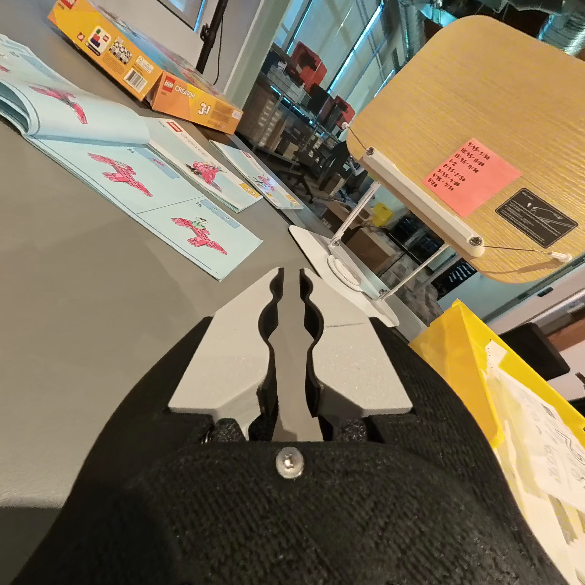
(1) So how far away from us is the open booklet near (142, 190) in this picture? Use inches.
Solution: 9.9 inches.
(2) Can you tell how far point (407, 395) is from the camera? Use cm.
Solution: 6.7 centimetres.
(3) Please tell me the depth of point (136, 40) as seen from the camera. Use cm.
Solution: 39.5 centimetres.
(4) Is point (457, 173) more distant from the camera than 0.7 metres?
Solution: No.
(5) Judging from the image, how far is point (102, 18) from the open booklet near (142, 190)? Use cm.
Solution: 36.3 centimetres.
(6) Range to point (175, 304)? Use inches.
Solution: 7.2 inches.
